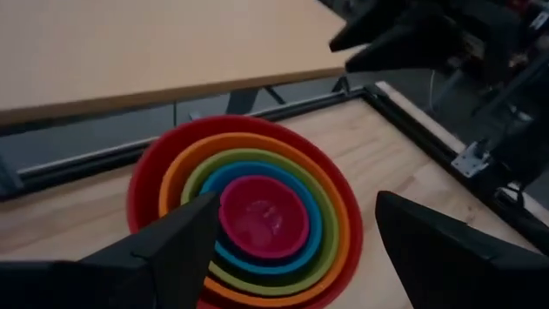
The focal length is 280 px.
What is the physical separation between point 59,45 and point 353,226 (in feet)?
1.830

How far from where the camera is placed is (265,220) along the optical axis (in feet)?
1.217

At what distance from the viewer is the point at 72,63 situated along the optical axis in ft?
1.522

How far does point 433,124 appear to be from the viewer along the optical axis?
809 mm

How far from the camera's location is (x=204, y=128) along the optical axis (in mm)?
366

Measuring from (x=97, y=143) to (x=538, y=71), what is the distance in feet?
9.597

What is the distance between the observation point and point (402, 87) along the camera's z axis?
2.874 meters

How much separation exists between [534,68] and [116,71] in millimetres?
2883

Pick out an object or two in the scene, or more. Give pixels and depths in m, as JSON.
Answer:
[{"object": "table", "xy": [380, 163], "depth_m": 0.609}]

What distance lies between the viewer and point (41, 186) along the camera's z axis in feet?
1.158

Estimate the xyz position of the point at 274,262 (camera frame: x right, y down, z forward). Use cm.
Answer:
(0.0, 12.0, 31.2)

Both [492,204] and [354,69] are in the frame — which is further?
[492,204]

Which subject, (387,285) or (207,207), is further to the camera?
(387,285)

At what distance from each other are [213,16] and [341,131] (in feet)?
1.471

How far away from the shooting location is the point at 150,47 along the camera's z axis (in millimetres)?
556

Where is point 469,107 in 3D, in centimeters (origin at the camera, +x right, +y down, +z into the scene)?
(212.1, -51.1, 301.3)

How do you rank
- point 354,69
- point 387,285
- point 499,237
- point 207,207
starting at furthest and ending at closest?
point 499,237 > point 387,285 > point 354,69 > point 207,207

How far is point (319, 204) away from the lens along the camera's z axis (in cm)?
37.3
